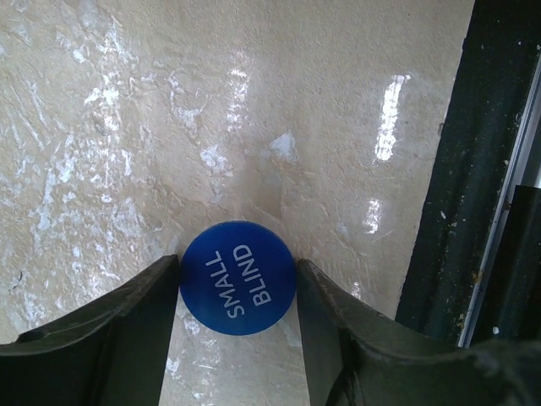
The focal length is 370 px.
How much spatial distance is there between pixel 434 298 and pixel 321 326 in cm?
10.7

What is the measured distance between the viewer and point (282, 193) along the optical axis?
5.88 inches

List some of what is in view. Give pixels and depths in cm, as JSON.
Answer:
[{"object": "blue disc", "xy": [237, 280], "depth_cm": 14.3}, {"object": "table", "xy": [62, 127], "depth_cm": 14.3}]

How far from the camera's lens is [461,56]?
144mm

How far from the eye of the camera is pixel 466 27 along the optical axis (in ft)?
0.47

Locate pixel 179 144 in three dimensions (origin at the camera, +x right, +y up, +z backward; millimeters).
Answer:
(-37, 24, -145)

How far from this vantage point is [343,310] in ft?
0.29

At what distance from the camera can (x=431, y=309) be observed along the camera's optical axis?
17.6 cm

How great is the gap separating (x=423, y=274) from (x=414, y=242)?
2.9 centimetres

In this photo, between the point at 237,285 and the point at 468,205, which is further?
the point at 468,205

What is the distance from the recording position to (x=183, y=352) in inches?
6.23

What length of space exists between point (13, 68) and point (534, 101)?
8.41 inches

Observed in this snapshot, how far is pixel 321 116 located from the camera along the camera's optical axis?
14.5 cm

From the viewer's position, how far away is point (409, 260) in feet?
0.51

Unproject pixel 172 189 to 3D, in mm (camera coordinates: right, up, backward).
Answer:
(-40, 5, -148)

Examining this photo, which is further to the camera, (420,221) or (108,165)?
(420,221)
